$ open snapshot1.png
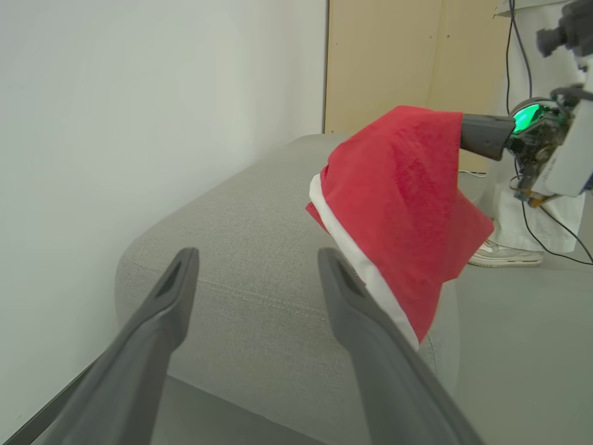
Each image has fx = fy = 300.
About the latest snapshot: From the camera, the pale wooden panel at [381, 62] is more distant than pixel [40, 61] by one hundred ten centimetres.
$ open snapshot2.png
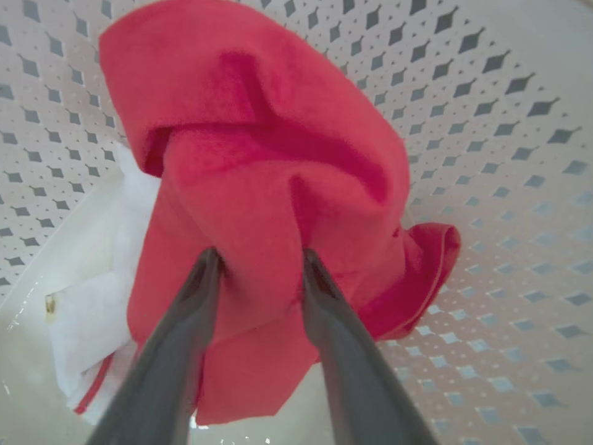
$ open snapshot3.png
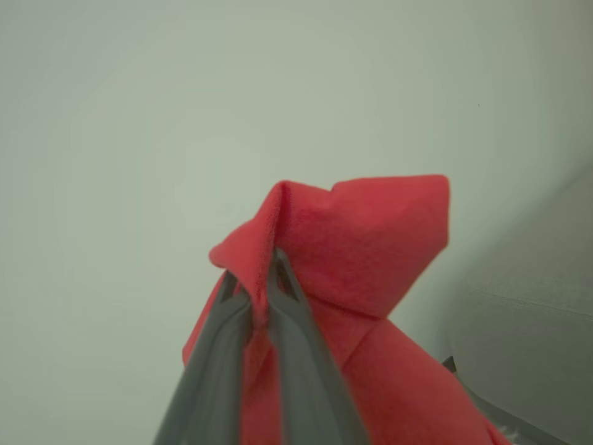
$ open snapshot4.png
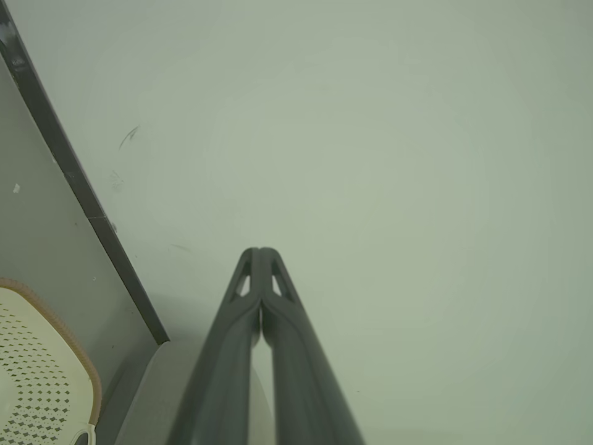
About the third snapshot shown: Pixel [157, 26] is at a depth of thirty-nine centimetres.
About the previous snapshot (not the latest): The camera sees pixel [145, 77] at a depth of thirty-nine centimetres.
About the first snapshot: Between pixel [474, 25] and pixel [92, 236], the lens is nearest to pixel [92, 236].
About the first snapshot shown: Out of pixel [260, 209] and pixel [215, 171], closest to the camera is pixel [260, 209].
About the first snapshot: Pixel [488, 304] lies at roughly eighty-five centimetres from the camera.
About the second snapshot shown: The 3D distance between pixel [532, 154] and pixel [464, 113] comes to three centimetres.
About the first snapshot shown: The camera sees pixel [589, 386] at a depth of sixty-two centimetres.
